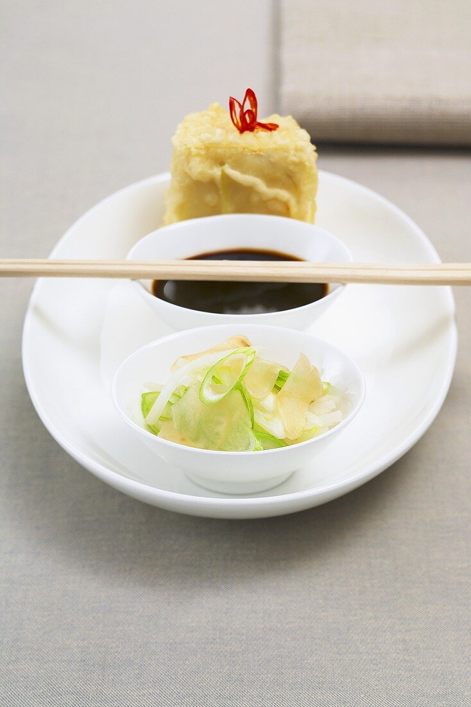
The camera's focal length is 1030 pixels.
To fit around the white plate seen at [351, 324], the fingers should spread 167 millimetres.
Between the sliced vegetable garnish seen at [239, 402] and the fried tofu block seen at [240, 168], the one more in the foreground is the sliced vegetable garnish.
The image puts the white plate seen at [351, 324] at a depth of 424 millimetres.
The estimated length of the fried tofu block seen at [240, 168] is 59 millimetres.
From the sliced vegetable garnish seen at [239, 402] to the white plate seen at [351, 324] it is 111 millimetres.
